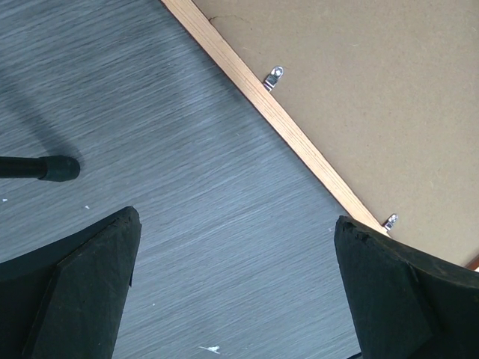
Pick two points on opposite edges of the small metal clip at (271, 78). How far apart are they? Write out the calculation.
Physical size ≈ 1.9 cm
Opposite edges: (266, 87), (280, 66)
Size in the image = √((280 − 266)² + (87 − 66)²) = 25 px
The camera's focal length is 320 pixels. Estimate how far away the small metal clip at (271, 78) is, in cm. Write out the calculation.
Distance = focal length × physical size / size in the image = 320 × 1.9 / 25 = 24.3 cm
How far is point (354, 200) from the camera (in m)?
0.291
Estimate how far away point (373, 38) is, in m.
0.246
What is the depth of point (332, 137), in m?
0.270
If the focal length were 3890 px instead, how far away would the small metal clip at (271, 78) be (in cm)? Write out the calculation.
Distance = focal length × physical size / size in the image = 3890 × 1.9 / 25 = 295.6 cm
